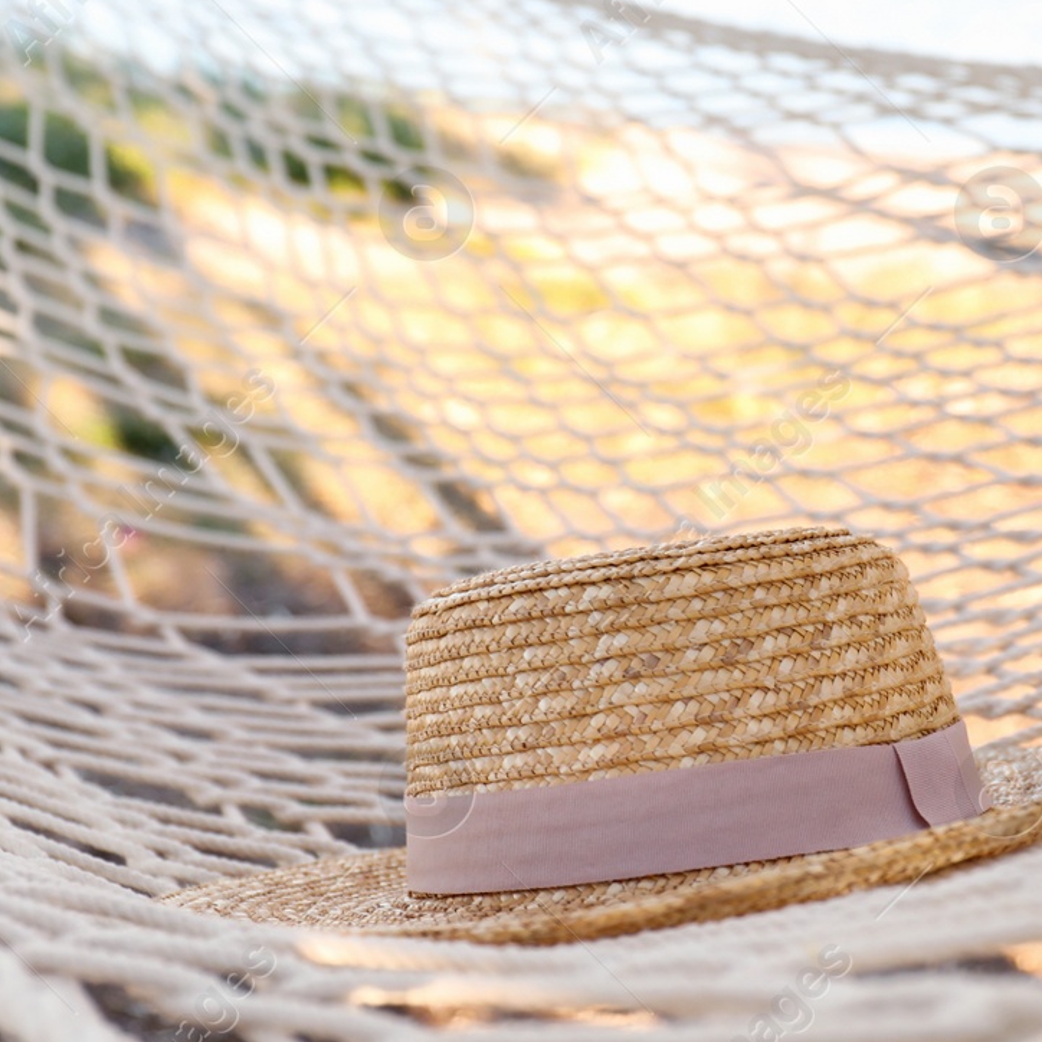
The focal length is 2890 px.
The pink ribbon hatband seen at (x=687, y=816) and the hat crown seen at (x=668, y=659) are 0.05 m apart.
